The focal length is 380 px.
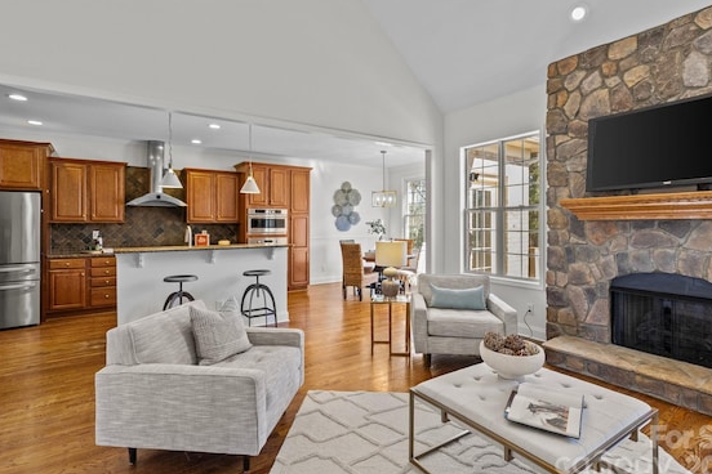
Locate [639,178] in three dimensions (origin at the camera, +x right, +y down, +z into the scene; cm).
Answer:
(245, -51, 321)

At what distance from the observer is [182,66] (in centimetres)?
342

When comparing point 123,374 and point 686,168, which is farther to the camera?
point 686,168

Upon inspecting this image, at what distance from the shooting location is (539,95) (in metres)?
4.16

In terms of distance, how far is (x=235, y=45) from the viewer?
367 centimetres

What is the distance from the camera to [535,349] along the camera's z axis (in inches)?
83.2

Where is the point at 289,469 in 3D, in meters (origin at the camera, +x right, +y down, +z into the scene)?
(-0.35, 1.24, 2.10)

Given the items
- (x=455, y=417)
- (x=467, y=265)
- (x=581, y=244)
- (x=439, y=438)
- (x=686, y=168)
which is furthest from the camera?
(x=467, y=265)

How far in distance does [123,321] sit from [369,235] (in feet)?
18.9

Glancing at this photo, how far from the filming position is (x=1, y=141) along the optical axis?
509cm

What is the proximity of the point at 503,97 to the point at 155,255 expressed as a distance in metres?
4.50

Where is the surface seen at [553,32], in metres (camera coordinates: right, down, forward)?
(1.95, -2.01, 3.64)

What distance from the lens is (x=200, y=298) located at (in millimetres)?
4808

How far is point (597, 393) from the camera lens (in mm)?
1970

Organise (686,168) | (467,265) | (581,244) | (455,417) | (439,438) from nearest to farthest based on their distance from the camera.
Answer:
(455,417) < (439,438) < (686,168) < (581,244) < (467,265)

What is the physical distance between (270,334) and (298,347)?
0.23 meters

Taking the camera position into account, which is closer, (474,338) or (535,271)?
(474,338)

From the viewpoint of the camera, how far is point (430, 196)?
5347mm

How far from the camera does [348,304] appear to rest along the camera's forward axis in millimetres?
6239

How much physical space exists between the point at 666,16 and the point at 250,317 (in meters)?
5.08

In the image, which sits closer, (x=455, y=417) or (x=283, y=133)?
(x=455, y=417)

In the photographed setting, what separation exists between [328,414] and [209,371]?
0.97 m

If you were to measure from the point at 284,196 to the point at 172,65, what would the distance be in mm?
4219
